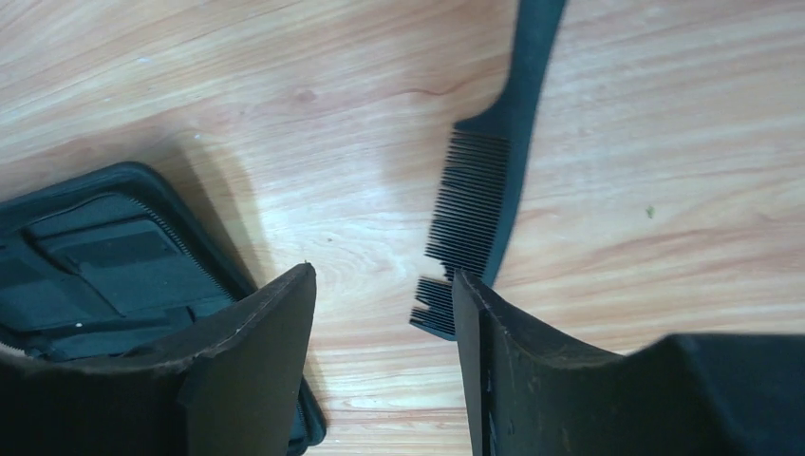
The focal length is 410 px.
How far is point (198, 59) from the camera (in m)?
0.18
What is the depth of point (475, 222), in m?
0.19
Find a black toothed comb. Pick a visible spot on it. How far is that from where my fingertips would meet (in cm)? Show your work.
Where the fingertips would meet: at (382, 275), depth ≈ 14.9 cm
Black toothed comb: at (487, 152), depth ≈ 17.3 cm
Forward = object depth - fingertip depth = 17.3 - 14.9 = 2.4 cm
Right of the fingertips ≈ 4.4 cm
Down from the fingertips ≈ -4.9 cm
Straight-line distance = sqrt(forward^2 + right^2 + down^2) = sqrt(2.4^2 + 4.4^2 + (-4.9)^2) = 7.0 cm
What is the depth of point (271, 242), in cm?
21.9
